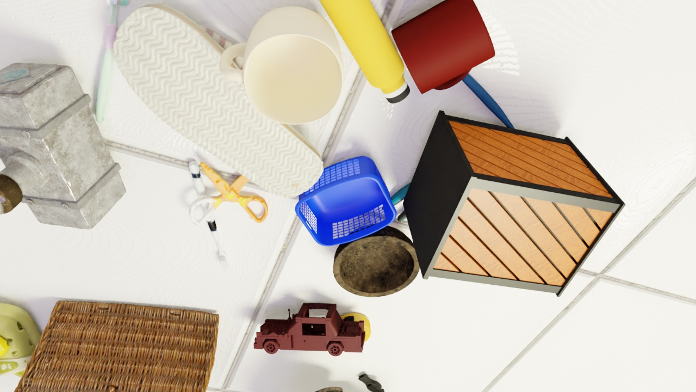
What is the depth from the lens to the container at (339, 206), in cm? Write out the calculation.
Opposite edges: (302, 223), (385, 183)
True size across the view ≈ 11.8 cm
Size in pixels = √((385 − 302)² + (223 − 183)²) = 92 px
Focal length ≈ 500 px
Distance = focal length × true size ÷ size in pixels = 500 × 11.8 ÷ 92 = 64.1 cm
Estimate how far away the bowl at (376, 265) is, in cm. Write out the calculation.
Opposite edges: (335, 280), (414, 248)
True size across the view ≈ 12.1 cm
Size in pixels = √((414 − 335)² + (280 − 248)²) = 85 px
Distance = focal length × true size ÷ size in pixels = 500 × 12.1 ÷ 85 = 71.2 cm
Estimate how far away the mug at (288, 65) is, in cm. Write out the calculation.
Opposite edges: (254, 25), (332, 109)
True size across the view ≈ 11.4 cm
Size in pixels = √((332 − 254)² + (109 − 25)²) = 115 px
Distance = focal length × true size ÷ size in pixels = 500 × 11.4 ÷ 115 = 49.6 cm
